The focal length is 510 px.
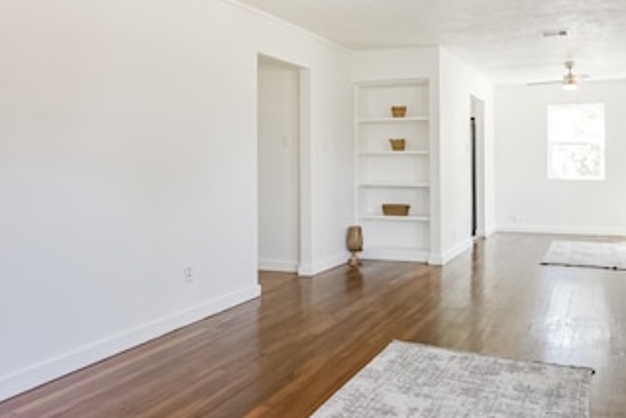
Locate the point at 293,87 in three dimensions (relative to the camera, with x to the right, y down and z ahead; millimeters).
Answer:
(-167, -1335, 5577)

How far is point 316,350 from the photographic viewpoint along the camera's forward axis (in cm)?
343

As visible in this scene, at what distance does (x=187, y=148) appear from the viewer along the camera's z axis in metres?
4.08

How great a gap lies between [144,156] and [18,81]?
0.87 m

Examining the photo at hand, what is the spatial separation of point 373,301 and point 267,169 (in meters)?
2.12

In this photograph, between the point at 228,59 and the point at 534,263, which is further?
the point at 534,263

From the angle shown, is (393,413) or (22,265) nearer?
(393,413)

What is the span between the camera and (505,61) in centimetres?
603

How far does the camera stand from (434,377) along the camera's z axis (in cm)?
284

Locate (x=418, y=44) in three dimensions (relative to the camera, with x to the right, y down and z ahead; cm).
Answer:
(121, -187, 546)

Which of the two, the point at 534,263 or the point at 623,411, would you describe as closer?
the point at 623,411

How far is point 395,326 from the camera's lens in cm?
375

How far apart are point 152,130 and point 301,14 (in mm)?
1723

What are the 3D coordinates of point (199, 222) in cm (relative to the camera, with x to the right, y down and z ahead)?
(-80, 8, 424)

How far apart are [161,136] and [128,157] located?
30 centimetres

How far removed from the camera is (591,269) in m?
5.03

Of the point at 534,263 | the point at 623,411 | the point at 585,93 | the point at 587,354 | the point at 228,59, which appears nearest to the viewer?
the point at 623,411

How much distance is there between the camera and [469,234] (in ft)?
22.5

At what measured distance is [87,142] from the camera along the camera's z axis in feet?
11.2

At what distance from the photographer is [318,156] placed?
18.3 feet

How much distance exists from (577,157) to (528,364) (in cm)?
561

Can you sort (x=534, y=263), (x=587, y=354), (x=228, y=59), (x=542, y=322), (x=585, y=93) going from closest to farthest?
(x=587, y=354)
(x=542, y=322)
(x=228, y=59)
(x=534, y=263)
(x=585, y=93)

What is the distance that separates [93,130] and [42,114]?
30cm
